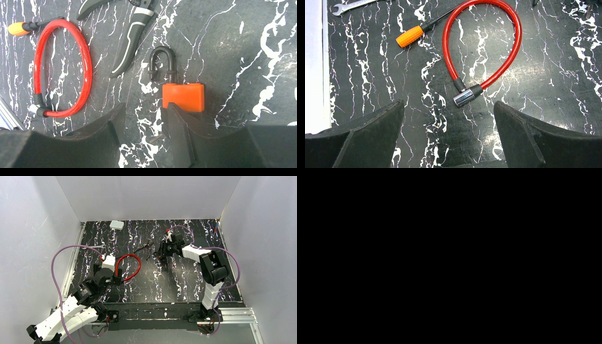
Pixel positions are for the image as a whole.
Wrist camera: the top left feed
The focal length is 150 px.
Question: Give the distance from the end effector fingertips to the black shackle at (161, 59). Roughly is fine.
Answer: approx. 59 millimeters

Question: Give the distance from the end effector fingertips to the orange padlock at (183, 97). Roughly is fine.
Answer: approx. 42 millimeters

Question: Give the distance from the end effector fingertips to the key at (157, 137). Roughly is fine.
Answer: approx. 70 millimeters

